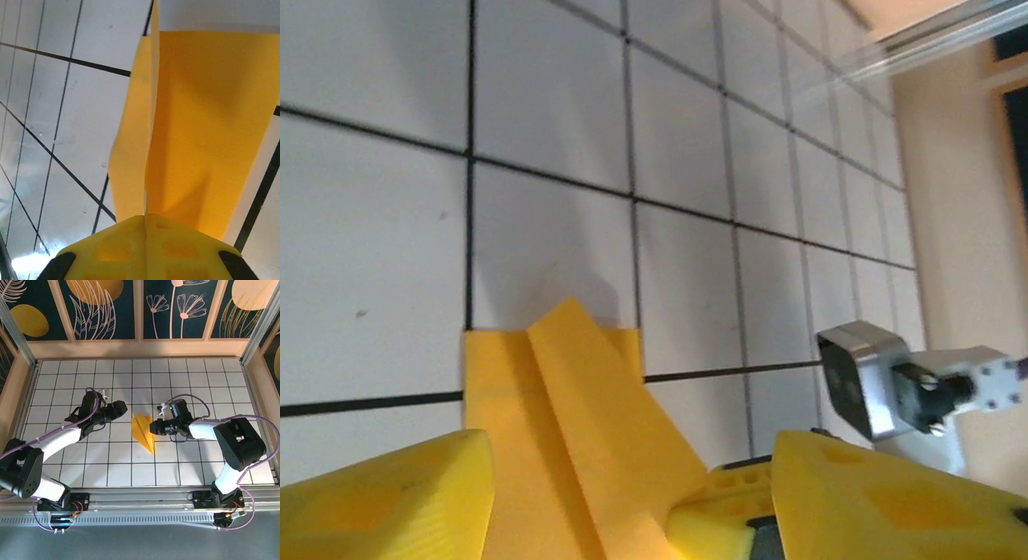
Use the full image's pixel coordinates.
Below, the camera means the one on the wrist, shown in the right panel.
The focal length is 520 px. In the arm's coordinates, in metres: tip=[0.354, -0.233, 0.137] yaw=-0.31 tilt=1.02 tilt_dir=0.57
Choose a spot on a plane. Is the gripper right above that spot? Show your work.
Plane: pixel (553, 408)
Where the gripper would land: (367, 429)
Offset right in the image ≈ 0.073 m
Offset up in the image ≈ 0.007 m
Image right, in the arm's axes = (cos(yaw), sin(yaw)) = (cos(-0.31), sin(-0.31)) = (0.952, -0.305)
Image up, in the arm's axes = (-sin(yaw), cos(yaw)) = (0.305, 0.952)
Move = offset right · image right + offset up · image up = 0.073 · (0.952, -0.305) + 0.007 · (0.305, 0.952) = (0.072, -0.016) m
New position = tip + move = (0.354, -0.233) + (0.072, -0.016) = (0.426, -0.249) m
Distance to move = √(0.072² + (-0.016)²) = 0.074 m
Lined up (within 0.02 m)? 0.074 ≥ 0.02, so no
